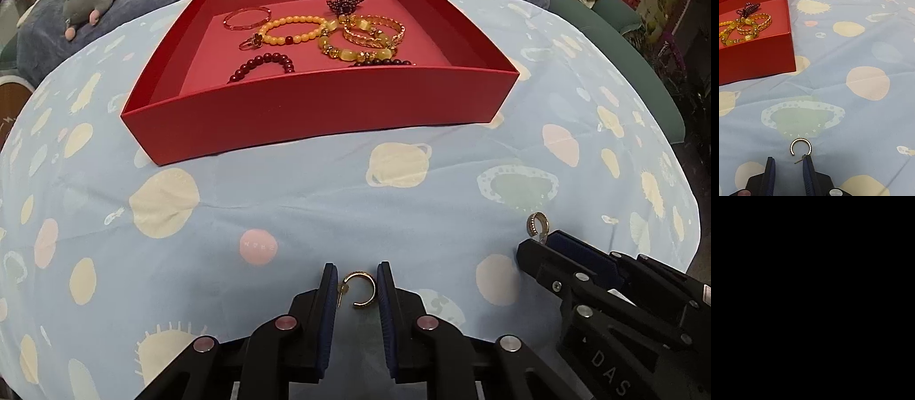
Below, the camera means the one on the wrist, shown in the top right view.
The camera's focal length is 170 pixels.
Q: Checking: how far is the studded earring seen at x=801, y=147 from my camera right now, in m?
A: 0.129 m
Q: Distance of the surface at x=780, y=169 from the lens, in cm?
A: 11.8 cm
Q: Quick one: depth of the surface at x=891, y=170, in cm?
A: 11.6 cm
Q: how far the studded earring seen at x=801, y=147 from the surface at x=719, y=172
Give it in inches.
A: 2.9 in
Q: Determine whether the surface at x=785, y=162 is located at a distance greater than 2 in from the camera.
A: Yes
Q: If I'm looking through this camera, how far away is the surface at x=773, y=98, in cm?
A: 15.7 cm
